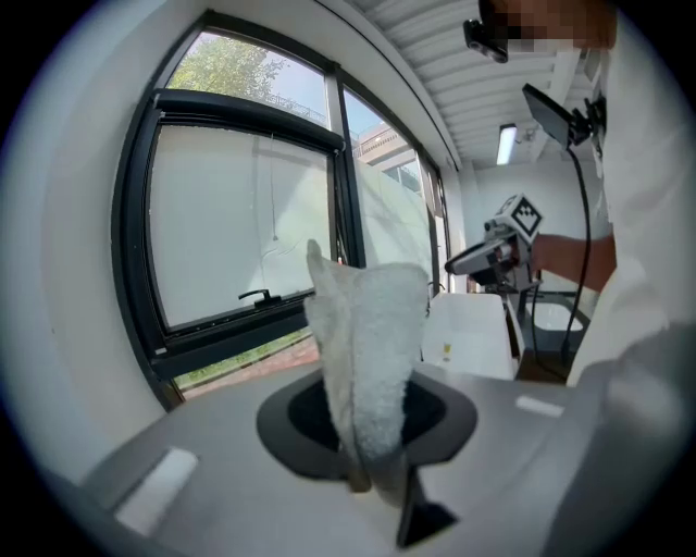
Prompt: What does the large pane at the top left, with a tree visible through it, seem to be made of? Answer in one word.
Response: Glass

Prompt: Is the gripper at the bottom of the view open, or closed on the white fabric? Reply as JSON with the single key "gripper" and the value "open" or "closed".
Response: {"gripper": "closed"}

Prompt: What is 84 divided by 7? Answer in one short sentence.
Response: 84 divided by 7 is 12.

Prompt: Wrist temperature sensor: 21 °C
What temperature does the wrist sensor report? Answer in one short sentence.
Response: The wrist sensor reports 21 °C.

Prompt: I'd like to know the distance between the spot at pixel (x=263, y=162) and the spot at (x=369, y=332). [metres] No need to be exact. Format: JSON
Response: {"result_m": 0.8}

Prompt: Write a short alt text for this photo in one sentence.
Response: A fisheye view of a gripper holding a white fuzzy cloth in a bright room with black-framed windows.

